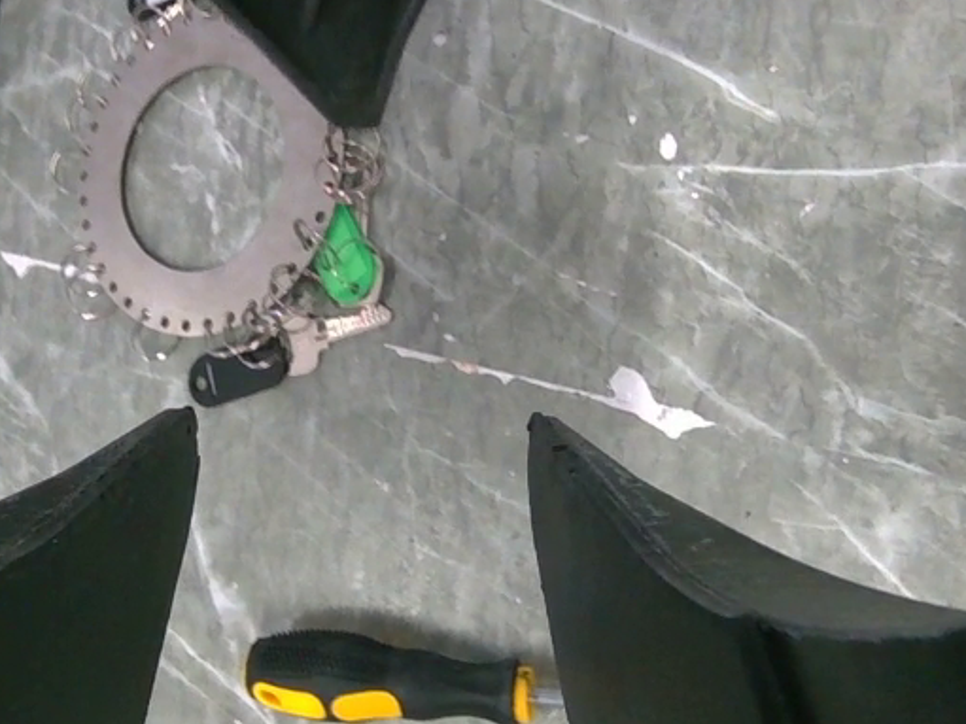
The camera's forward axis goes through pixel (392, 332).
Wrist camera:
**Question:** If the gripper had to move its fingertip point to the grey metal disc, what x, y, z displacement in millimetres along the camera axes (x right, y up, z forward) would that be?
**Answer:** (-80, 29, 190)

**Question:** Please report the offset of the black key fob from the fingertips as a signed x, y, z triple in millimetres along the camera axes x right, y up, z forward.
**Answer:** (-58, -1, 175)

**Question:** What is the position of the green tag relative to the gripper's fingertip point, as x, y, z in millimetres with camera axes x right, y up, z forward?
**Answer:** (-11, 42, 156)

